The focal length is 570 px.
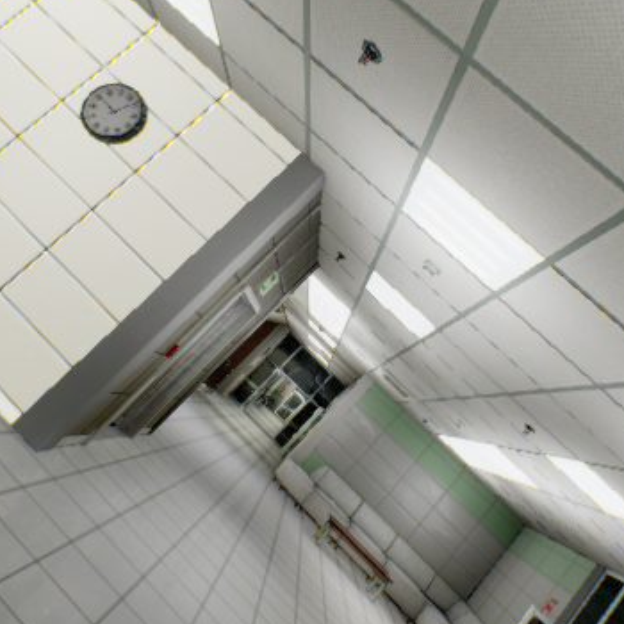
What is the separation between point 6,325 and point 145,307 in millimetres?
1142

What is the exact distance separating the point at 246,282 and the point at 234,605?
300cm

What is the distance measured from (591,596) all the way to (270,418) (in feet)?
72.3

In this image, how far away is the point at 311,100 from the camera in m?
4.07

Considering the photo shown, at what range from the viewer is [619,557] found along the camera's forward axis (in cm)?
837

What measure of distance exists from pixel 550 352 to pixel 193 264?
118 inches

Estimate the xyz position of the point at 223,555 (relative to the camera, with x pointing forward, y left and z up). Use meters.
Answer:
(6.38, 0.92, -2.55)

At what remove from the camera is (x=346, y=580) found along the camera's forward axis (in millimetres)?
10929

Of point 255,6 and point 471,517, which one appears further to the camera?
point 471,517

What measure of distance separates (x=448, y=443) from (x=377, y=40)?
435 inches

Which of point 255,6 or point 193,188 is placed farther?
point 193,188

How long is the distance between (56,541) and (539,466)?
6.10 meters

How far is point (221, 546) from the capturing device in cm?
657

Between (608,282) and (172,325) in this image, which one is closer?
(608,282)

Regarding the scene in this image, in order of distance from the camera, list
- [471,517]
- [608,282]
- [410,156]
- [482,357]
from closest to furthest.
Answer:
[608,282], [410,156], [482,357], [471,517]

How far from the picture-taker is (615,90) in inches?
78.1

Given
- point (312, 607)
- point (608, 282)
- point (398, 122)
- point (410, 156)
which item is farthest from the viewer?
point (312, 607)

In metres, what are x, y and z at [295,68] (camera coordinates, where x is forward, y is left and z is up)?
(3.86, 0.11, 1.71)

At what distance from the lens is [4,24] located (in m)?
5.34

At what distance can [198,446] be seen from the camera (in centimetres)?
992

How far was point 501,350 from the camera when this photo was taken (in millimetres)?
5208

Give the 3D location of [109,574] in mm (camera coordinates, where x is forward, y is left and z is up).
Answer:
(4093, 1354, -1751)

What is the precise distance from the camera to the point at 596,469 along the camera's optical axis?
5.89m
